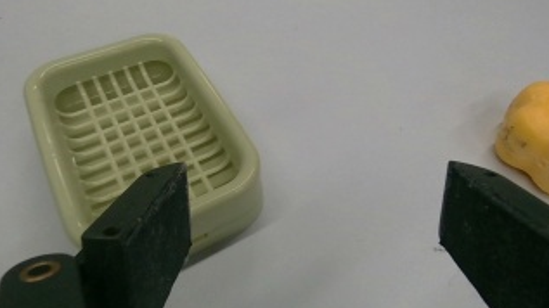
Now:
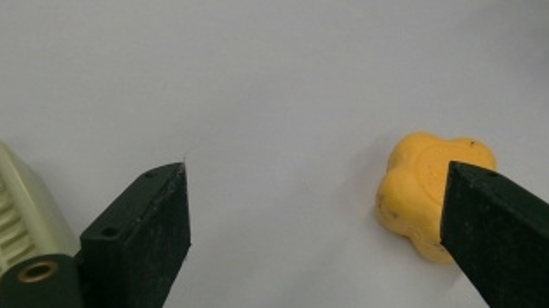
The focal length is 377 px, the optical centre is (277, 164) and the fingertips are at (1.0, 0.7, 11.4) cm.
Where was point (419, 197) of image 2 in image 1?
out of view
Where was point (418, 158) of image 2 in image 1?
[547, 99]
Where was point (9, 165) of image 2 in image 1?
[190, 58]
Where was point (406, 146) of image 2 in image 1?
[534, 90]
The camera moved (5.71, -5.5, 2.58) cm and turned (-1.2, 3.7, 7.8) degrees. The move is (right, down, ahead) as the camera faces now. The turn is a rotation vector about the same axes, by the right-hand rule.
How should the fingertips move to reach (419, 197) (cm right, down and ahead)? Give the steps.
In image 1: out of view, so can't triangulate
Depth ≈ 17.0 cm
Right of the camera = (x − centre x) × depth ÷ focal length = (419 − 277) × 17.0 ÷ 377 = 6.4 cm
Down from the camera = (y − centre y) × depth ÷ focal length = (197 − 164) × 17.0 ÷ 377 = 1.5 cm
From the fingertips = (right, down, depth) − fingertips = (6.4, 1.5, 17.0) − (1.0, 0.7, 11.4) = (5.4, 0.8, 5.6) cm
Between the fingers? no
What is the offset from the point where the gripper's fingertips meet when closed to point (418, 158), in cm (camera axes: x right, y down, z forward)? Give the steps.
In image 1: (547, 99)
Lens distortion: small
Without the rotation = (547, 99) rotated by (1.2, -3.7, -7.8) degrees = (502, 61)
Parallax in y = 61 − 158 = -97 px
Pixels from centre = 61 − 164 = -103 px
Depth = (focal length × move down − pixels from centre × move ahead) ÷ parallax = (377 × (-5.5) − (-103) × 2.58) ÷ (-97) = (-2073.5 − (-265.74)) ÷ (-97) = -1807.76 ÷ (-97) = 18.6 cm
Right of the camera = (x − centre x) × depth ÷ focal length = (418 − 277) × 18.6 ÷ 377 = 7.0 cm
Down from the camera = (y − centre y) × depth ÷ focal length = (158 − 164) × 18.6 ÷ 377 = -0.3 cm
From the fingertips = (right, down, depth) − fingertips = (7.0, -0.3, 18.6) − (1.0, 0.7, 11.4) = (6.0, -1.0, 7.2) cm
Between the fingers? no
